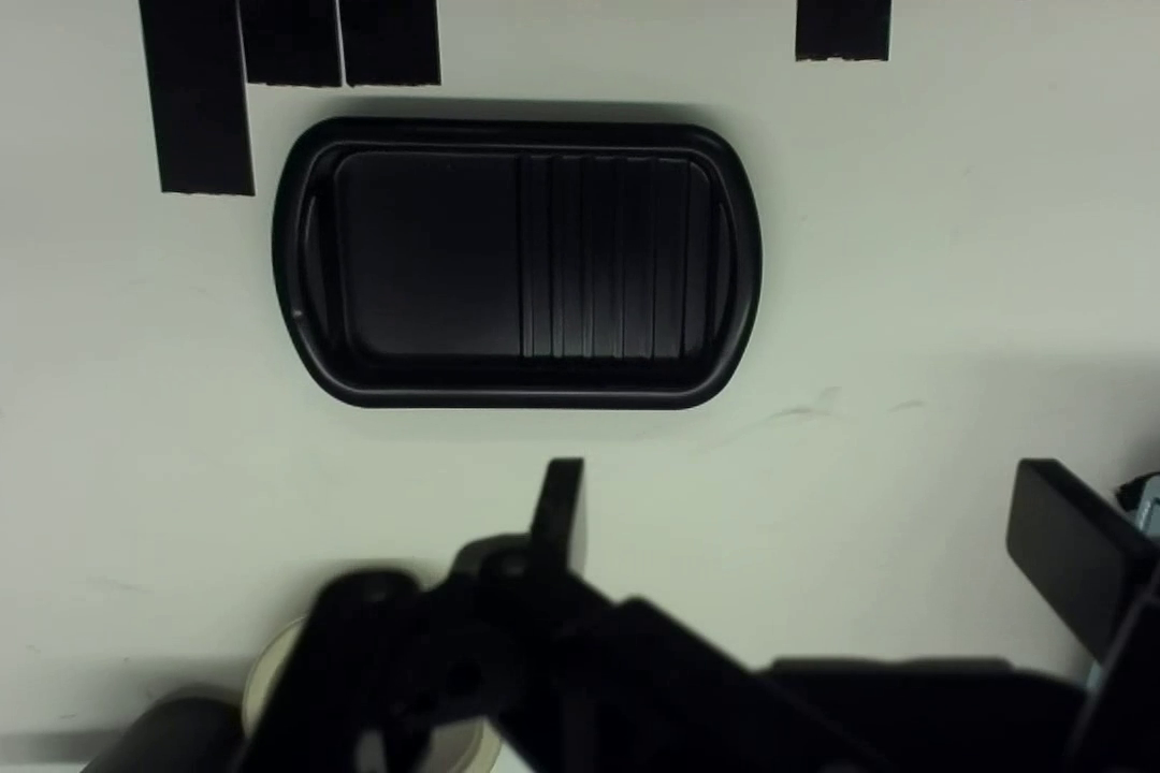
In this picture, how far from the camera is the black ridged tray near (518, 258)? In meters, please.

I'd estimate 0.440 m.

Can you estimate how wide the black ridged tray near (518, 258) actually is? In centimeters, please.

Something like 15.4 cm.

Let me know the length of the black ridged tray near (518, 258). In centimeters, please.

I'd guess 26.1 cm.

